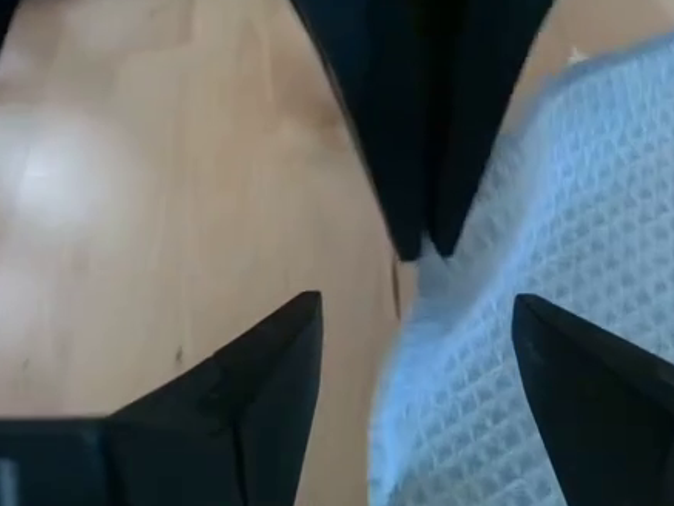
The cloth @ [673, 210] is on the left or the right of the end effector?
Right
Compute the distance along the gripper's forward axis from the finger tips to the cloth. No need to be exact.
Around 80 millimetres
